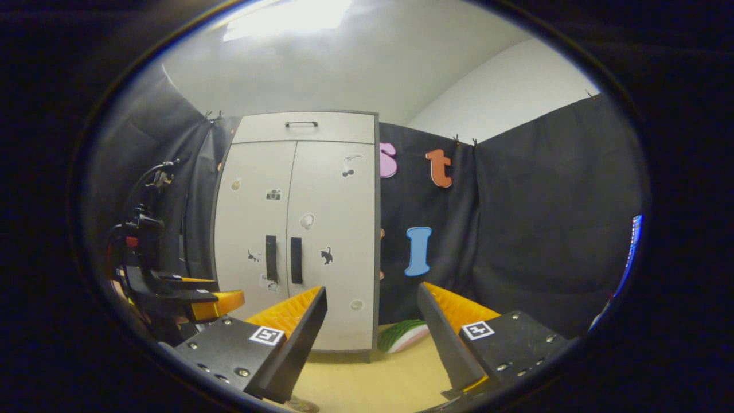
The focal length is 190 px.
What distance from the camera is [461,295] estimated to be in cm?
95.0

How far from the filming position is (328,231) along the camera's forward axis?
0.497m

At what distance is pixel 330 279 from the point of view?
476 mm

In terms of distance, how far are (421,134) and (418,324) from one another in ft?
4.027

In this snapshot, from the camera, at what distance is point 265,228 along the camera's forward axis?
459 millimetres

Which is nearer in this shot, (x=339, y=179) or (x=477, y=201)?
(x=339, y=179)

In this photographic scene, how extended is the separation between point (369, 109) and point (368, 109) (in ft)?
0.052

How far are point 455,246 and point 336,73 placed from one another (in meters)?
2.188

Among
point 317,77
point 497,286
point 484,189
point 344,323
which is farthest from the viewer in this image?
point 317,77

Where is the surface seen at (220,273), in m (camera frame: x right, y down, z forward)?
(-0.449, 0.216, 0.395)

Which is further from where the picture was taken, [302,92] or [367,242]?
[302,92]

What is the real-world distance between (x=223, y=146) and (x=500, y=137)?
1742 millimetres

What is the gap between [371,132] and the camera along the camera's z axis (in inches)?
22.85

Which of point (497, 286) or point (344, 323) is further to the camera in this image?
point (497, 286)

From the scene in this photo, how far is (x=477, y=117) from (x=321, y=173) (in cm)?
152.5

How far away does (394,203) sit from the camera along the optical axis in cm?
94.5

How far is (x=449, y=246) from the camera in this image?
3.201ft

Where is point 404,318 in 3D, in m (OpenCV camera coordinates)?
(0.209, 0.694, 0.872)

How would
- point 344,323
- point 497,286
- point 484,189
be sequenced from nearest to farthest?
point 344,323 < point 497,286 < point 484,189

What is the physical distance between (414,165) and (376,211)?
0.612 metres

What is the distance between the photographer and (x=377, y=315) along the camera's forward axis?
48.2 cm

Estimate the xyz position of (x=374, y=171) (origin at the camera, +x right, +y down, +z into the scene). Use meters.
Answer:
(0.021, -0.139, 0.554)

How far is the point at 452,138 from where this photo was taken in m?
1.245
